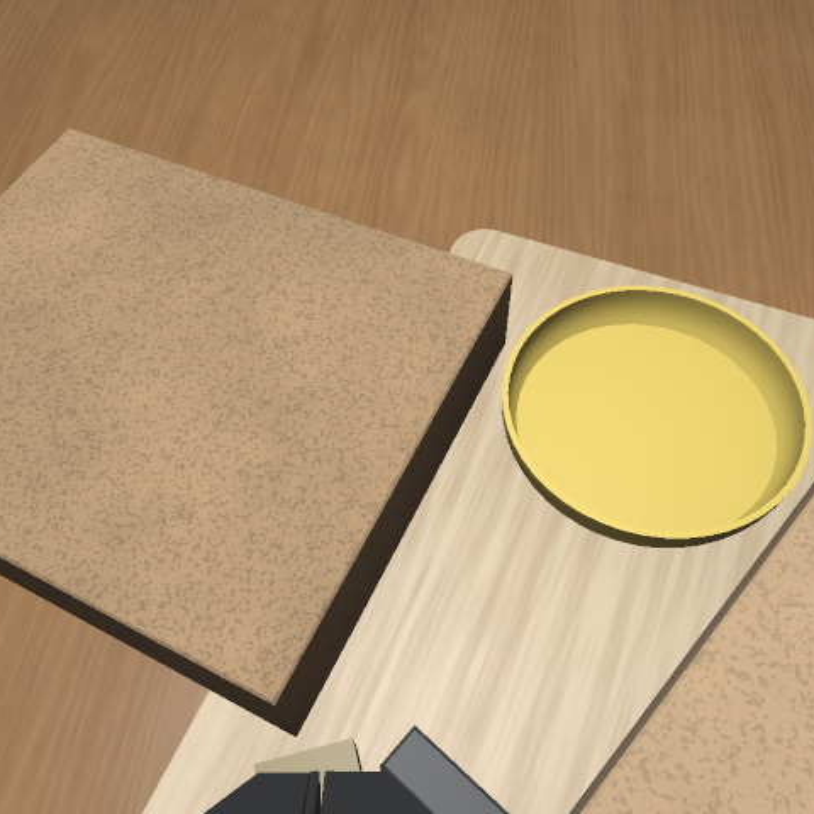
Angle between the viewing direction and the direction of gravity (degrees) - 33°
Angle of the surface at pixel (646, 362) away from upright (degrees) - 90°
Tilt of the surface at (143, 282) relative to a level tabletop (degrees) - 0°
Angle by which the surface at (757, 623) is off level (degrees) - 0°
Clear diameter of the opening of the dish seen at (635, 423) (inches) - 4 in
